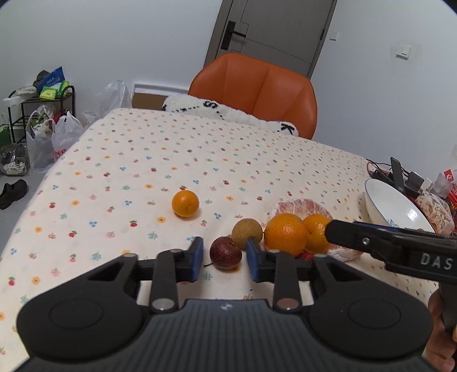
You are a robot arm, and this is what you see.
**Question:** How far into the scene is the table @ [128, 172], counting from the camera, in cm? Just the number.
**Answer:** 22.8

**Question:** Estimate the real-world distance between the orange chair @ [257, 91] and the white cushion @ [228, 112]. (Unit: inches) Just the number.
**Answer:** 6.9

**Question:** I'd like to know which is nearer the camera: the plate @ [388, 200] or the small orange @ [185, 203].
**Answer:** small orange

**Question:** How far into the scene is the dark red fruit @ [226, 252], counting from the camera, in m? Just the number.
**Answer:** 0.157

